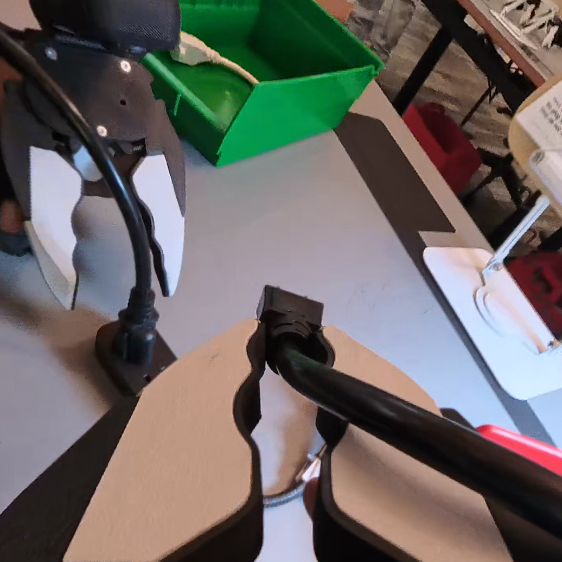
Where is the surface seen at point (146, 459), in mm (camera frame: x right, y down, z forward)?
(-25, 33, 77)

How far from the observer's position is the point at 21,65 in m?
0.21

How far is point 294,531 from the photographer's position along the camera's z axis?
27.5 centimetres

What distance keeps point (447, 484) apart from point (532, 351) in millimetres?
555

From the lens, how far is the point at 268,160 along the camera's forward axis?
0.56 meters

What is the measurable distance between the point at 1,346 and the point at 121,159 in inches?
5.62

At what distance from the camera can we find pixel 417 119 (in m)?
2.29

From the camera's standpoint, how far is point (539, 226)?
2870 millimetres

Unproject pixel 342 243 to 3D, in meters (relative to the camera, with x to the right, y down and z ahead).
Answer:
(0.072, -0.038, 0.518)

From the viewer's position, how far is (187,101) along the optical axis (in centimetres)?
46.9

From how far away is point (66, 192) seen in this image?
0.899 feet

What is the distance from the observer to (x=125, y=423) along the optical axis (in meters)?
0.09

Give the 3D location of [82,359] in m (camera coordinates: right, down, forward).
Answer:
(-0.136, 0.056, 0.299)

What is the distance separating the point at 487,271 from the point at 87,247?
0.50m

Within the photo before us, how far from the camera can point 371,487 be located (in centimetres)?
7.0
